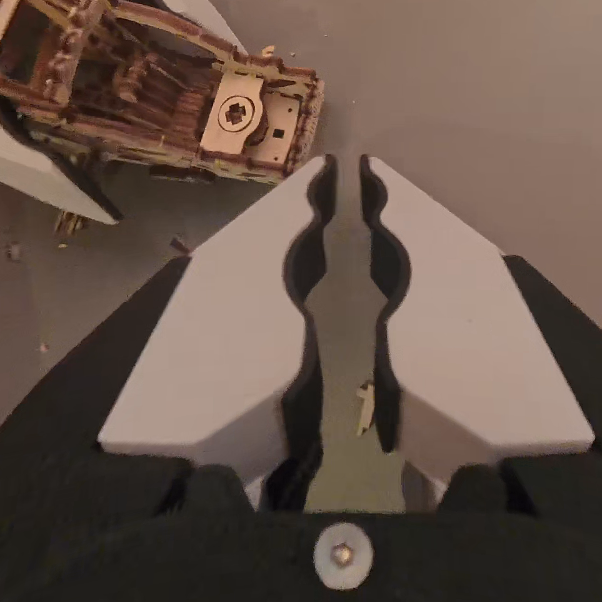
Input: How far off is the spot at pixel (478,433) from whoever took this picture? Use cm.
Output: It's about 6.7cm away.
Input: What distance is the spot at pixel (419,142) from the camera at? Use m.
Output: Around 0.149m.
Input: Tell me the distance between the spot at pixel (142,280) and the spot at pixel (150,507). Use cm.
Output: That's roughly 15.7cm.
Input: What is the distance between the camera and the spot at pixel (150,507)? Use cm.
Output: I'd estimate 6.4cm.
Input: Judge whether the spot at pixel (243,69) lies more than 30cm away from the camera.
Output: no
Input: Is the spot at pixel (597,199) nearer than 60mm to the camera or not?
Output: no
